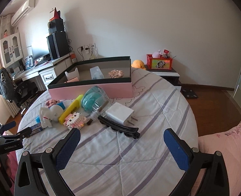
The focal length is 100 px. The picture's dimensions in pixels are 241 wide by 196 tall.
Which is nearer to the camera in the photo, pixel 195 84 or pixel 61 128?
pixel 61 128

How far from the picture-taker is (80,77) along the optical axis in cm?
41.5

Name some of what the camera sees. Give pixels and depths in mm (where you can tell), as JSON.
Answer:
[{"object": "white charger plug", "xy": [121, 114], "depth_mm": 198}, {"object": "clear case", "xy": [94, 100]}, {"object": "yellow highlighter", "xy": [71, 108], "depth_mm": 230}, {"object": "white round toy", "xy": [49, 114], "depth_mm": 189}, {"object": "white striped cloth", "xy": [139, 152], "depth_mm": 146}, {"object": "black hair clip", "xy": [119, 127], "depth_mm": 178}]

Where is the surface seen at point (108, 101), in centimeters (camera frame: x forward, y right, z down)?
(22.1, -2.8, 0.8)

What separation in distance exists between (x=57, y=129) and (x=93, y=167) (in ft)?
0.429

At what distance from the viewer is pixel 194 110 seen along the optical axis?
1.110 metres

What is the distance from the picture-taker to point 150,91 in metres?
0.283

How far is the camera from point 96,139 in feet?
0.573

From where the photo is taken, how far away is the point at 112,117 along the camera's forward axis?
0.197m

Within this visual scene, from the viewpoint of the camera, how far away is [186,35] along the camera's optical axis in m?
1.038

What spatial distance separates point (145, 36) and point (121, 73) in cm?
122.9

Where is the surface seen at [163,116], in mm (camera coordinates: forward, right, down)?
(203, 95, 40)

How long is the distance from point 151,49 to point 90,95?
4.444 ft

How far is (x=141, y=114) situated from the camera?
0.217m

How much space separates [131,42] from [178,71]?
903mm

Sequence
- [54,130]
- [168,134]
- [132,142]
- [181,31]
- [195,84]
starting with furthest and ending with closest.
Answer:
[195,84] > [181,31] > [54,130] > [132,142] > [168,134]

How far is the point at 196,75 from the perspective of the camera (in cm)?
141.0

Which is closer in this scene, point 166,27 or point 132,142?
point 132,142
